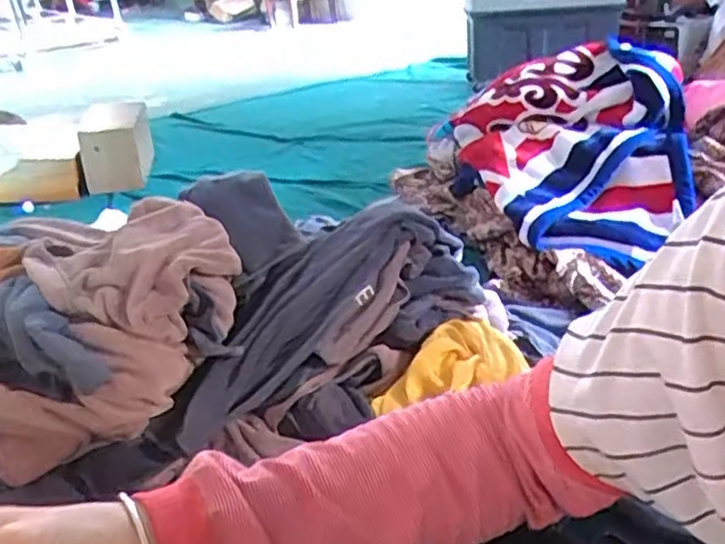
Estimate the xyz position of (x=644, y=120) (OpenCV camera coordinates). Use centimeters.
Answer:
(61.5, -33.1, 156.1)

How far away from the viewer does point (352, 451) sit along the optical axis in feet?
1.219

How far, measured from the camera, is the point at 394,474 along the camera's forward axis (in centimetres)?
36.2

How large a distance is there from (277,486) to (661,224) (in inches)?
50.53

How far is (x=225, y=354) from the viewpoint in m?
0.681

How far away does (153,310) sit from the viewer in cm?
62.3

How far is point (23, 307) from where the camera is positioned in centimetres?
62.0

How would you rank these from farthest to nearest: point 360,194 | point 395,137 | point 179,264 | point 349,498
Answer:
1. point 395,137
2. point 360,194
3. point 179,264
4. point 349,498

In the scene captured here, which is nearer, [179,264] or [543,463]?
[543,463]

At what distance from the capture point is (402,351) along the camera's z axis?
73.5cm

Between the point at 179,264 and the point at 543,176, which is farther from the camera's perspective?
the point at 543,176

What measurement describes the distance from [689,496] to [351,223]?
541 millimetres

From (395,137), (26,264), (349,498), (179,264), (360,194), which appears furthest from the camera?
(395,137)

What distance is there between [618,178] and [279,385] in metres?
1.061

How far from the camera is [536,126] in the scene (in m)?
1.638

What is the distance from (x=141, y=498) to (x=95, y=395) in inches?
11.84

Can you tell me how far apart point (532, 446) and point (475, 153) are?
1441mm

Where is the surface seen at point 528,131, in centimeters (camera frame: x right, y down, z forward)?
(37.9, -32.1, 163.5)

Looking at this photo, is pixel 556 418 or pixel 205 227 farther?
pixel 205 227

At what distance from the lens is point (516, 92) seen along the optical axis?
1.668 meters

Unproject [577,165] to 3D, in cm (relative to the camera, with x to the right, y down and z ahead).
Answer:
(46.0, -22.9, 153.8)

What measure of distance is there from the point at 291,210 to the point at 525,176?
0.660 m

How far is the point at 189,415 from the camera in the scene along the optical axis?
2.197 feet
